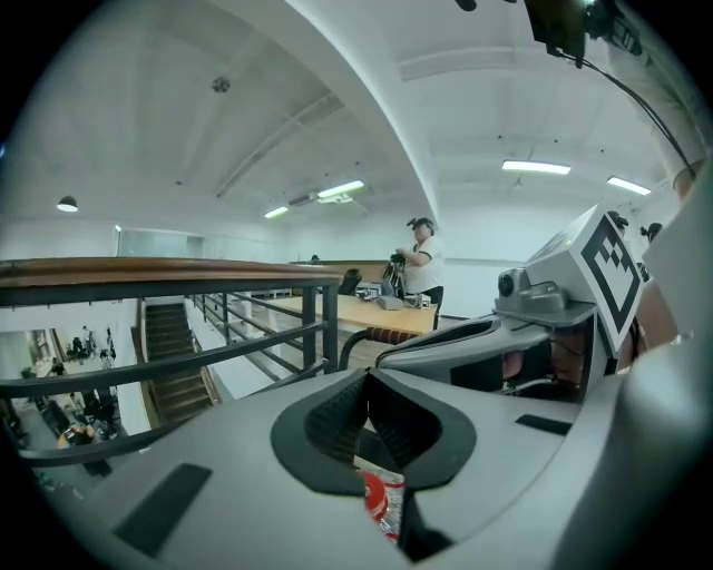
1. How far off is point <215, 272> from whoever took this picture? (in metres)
0.319 m
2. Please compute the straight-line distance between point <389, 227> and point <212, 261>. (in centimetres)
453.0 cm
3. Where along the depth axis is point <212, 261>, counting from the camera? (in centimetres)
31.6 cm
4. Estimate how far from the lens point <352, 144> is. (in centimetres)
259.0 cm
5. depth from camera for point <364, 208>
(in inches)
171.0 in
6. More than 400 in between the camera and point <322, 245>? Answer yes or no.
No
